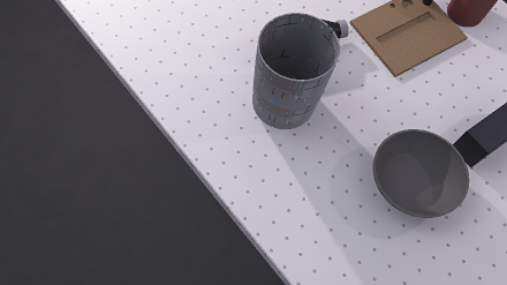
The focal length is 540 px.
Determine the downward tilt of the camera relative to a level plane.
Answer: 64°
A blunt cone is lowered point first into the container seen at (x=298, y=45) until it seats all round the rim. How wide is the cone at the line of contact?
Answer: 0.109 m
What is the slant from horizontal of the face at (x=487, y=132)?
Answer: 0°
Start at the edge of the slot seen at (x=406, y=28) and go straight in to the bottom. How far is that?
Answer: 0.005 m
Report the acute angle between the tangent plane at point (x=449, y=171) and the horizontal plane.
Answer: 52°
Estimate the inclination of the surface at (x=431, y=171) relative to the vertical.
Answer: 89°
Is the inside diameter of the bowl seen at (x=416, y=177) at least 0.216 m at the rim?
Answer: Nope
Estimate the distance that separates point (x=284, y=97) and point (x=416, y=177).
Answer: 0.246 m
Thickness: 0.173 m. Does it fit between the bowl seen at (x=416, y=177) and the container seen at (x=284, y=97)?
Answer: Nope
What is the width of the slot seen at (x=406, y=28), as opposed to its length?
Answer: 0.021 m
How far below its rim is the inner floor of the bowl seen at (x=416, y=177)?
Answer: 0.034 m
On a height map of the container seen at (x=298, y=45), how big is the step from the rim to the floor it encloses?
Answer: 0.152 m
